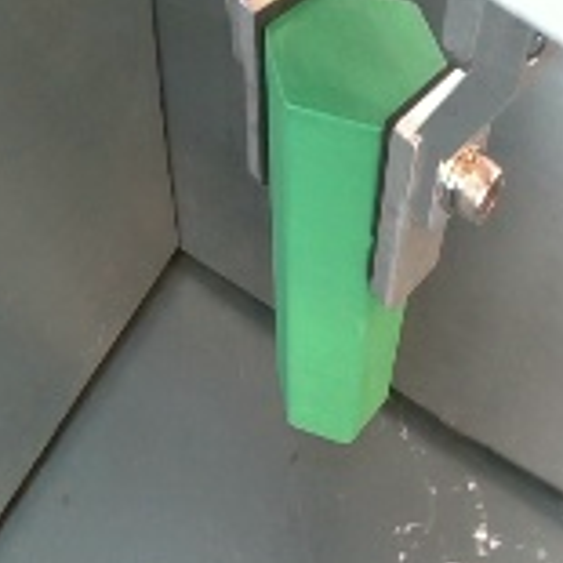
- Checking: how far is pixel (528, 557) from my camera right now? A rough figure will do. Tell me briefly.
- About 23 centimetres from the camera.
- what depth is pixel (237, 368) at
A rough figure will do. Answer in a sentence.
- The depth is 28 centimetres.
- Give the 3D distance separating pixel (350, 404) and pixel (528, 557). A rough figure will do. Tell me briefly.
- Close to 11 centimetres.
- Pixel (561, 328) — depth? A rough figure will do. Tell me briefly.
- Roughly 23 centimetres from the viewpoint.
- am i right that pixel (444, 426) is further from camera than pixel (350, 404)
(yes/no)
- yes
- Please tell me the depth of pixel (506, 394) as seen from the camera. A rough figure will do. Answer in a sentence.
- That's 24 centimetres.
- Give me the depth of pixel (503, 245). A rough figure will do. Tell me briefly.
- Estimated at 24 centimetres.
